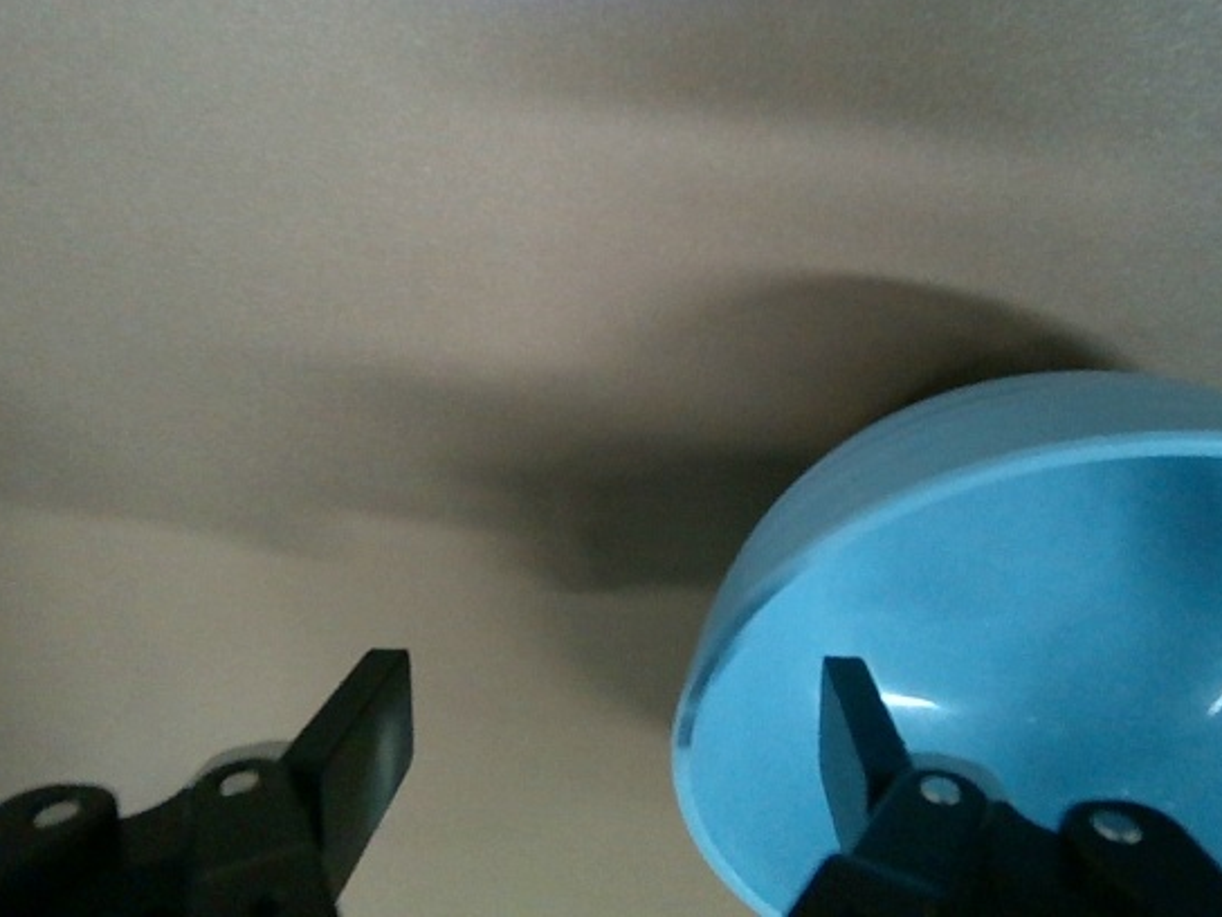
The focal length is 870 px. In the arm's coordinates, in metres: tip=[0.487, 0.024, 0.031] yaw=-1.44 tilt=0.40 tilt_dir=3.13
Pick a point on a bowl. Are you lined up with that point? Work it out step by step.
Bowl: at (1070, 648)
Where the gripper would land: (633, 579)
Error right in the image ≈ 0.097 m
Error up in the image ≈ -0.011 m
Image right, in the arm's axes = (cos(yaw), sin(yaw)) = (cos(-1.44), sin(-1.44)) = (0.130, -0.991)
Image up, in the arm's axes = (-sin(yaw), cos(yaw)) = (0.991, 0.130)
Move = error right * image right + error up * image up = 0.097 * (0.130, -0.991) + (-0.011) * (0.991, 0.130) = (0.002, -0.098) m
Goal = tip + move = (0.487, 0.024) + (0.002, -0.098) = (0.489, -0.074) m
Distance to move = sqrt(0.002^2 + (-0.098)^2) = 0.098 m
Lined up (within 0.02 m)? 0.098 >= 0.02, so no
